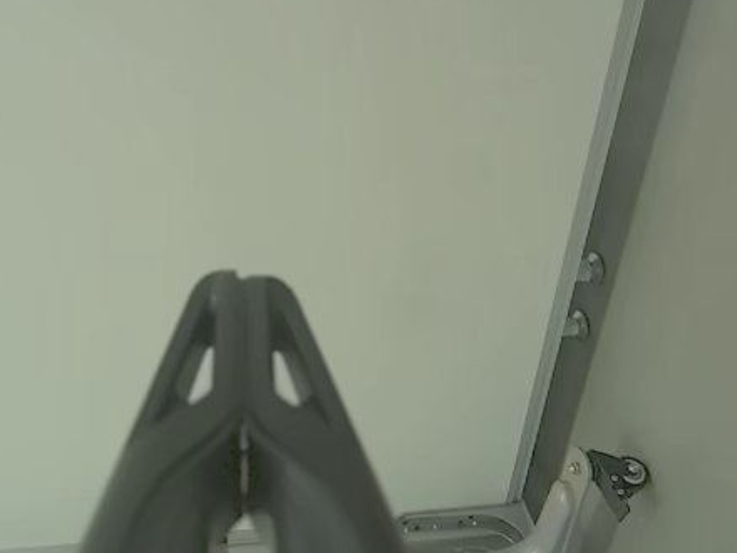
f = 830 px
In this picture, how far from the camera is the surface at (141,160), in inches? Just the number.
30.7
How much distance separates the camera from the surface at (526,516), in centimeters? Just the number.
119.3
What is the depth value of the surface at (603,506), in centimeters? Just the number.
106.2
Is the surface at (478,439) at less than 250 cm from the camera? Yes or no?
Yes.
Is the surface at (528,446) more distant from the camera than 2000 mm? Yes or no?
No.
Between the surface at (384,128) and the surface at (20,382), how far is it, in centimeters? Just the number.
50.0
